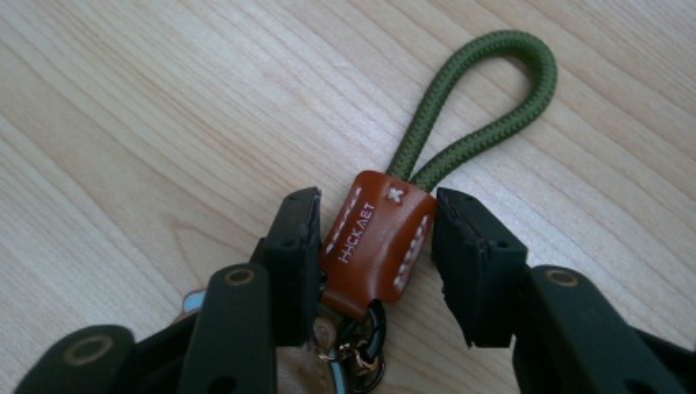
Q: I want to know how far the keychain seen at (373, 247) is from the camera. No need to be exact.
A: 0.10 m
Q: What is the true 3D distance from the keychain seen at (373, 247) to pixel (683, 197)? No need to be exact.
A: 0.10 m
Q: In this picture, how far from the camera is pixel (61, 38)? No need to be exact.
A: 0.12 m
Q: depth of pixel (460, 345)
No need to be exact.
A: 0.11 m
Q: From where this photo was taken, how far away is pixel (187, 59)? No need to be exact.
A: 0.12 m
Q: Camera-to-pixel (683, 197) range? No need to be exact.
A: 0.11 m
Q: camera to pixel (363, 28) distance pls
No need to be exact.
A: 0.12 m
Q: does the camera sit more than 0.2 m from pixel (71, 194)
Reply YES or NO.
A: NO
